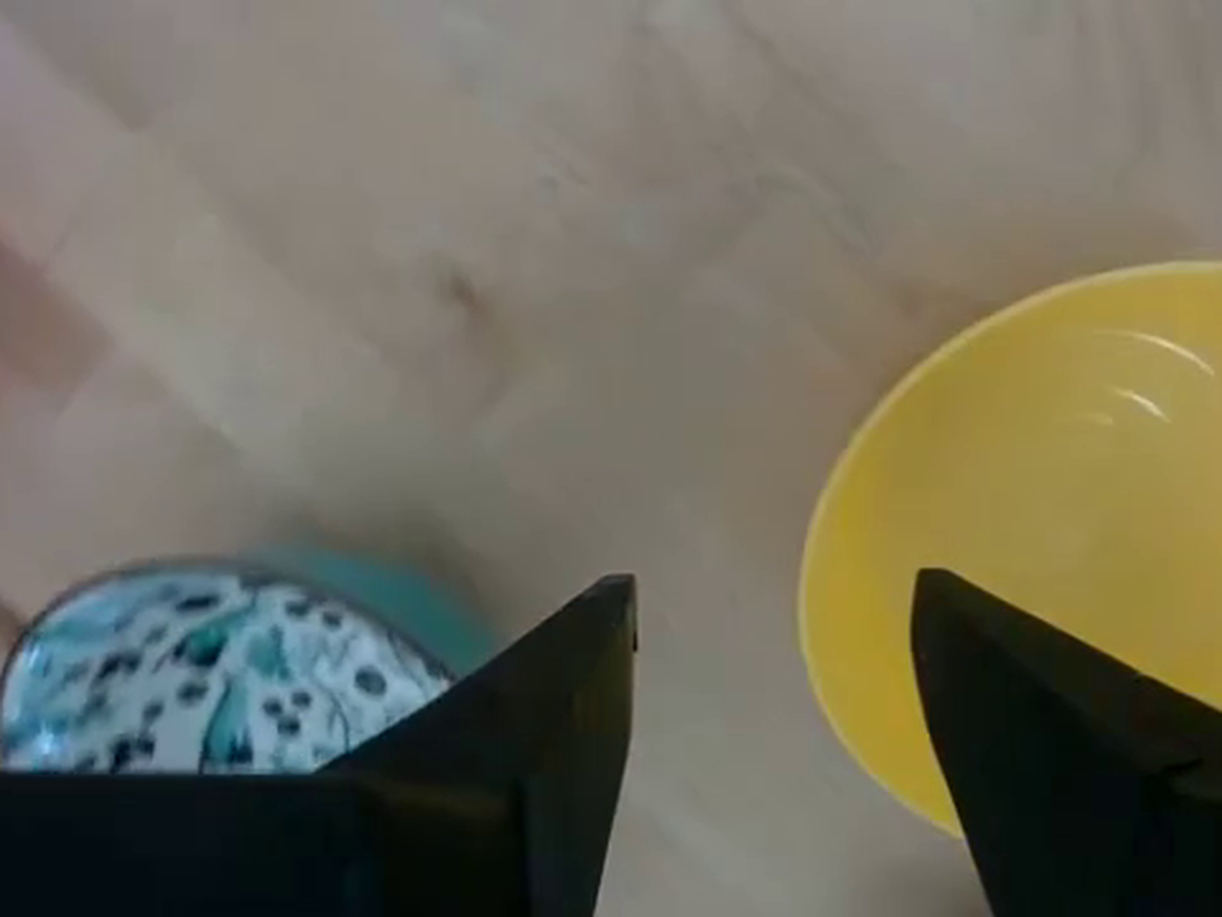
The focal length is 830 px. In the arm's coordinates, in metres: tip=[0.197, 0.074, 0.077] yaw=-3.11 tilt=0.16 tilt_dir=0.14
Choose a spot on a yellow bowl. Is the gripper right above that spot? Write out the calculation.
Yellow bowl: at (1185, 454)
Where the gripper would land: (793, 419)
Offset right in the image ~ 0.081 m
Offset up in the image ~ -0.003 m
Image right, in the arm's axes = (cos(yaw), sin(yaw)) = (cos(-3.11), sin(-3.11)) = (-1.000, -0.032)
Image up, in the arm's axes = (-sin(yaw), cos(yaw)) = (0.032, -1.000)
Move = offset right * image right + offset up * image up = 0.081 * (-1.000, -0.032) + (-0.003) * (0.032, -1.000) = (-0.081, 0.000) m
New position = tip + move = (0.197, 0.074) + (-0.081, 0.000) = (0.116, 0.074) m
Length of the move = sqrt((-0.081)**2 + 0.000**2) = 0.081 m
Lined up (within 0.02 m)? 0.081 >= 0.02, so no
